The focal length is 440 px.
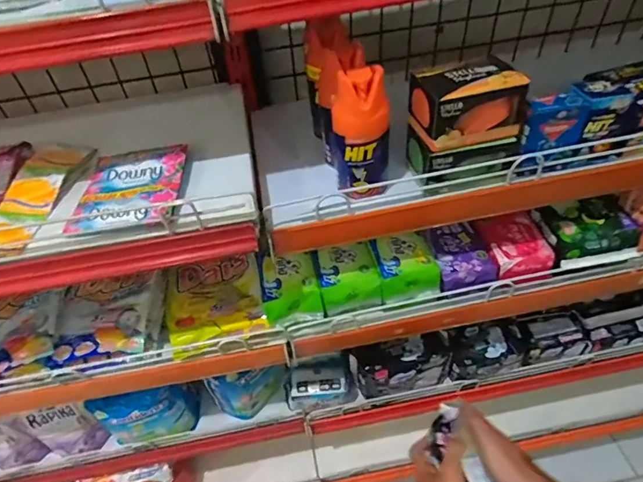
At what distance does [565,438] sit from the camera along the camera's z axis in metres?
1.038

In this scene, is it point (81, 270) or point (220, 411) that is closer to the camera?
point (81, 270)

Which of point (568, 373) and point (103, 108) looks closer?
point (103, 108)

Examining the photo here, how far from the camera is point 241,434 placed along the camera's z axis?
85.6 centimetres

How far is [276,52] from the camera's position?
719 mm

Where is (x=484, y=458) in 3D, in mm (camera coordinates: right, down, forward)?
(184, 245, 498)

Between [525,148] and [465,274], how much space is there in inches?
7.59

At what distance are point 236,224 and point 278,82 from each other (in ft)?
1.264

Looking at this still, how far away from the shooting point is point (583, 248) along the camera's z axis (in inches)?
24.75

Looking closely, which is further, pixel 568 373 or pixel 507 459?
pixel 568 373

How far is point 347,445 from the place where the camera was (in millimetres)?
1031

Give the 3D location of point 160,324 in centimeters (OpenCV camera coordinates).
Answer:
(-24.2, 12.6, 65.1)

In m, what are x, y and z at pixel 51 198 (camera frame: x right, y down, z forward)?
(-0.315, -0.050, 0.502)

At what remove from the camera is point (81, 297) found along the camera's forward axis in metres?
0.663

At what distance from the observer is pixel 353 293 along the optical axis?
61.5 centimetres

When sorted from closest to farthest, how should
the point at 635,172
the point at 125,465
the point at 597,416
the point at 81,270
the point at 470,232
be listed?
the point at 81,270, the point at 635,172, the point at 470,232, the point at 125,465, the point at 597,416

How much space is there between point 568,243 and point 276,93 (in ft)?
1.723

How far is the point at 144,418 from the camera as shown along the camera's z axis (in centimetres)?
74.5

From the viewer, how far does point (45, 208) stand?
495mm

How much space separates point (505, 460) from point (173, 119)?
0.640 m

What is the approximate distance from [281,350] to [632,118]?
0.531 meters

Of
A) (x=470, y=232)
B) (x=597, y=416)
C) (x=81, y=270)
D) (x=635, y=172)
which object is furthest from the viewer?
(x=597, y=416)

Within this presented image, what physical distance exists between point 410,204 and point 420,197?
0.015m
